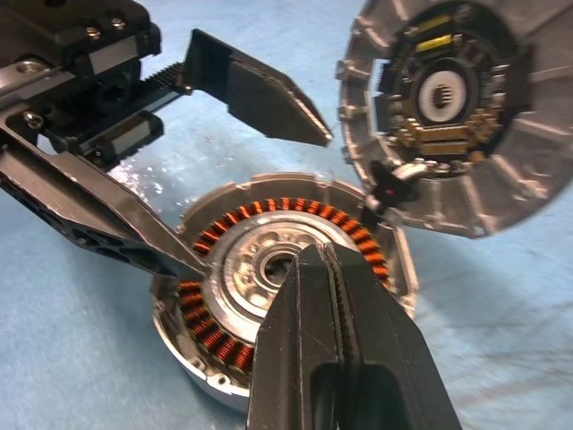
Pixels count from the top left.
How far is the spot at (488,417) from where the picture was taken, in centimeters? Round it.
12
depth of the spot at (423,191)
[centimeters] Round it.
12
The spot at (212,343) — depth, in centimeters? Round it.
12
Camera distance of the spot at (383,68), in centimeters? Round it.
13
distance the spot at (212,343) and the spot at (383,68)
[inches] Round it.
5
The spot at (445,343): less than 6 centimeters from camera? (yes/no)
no
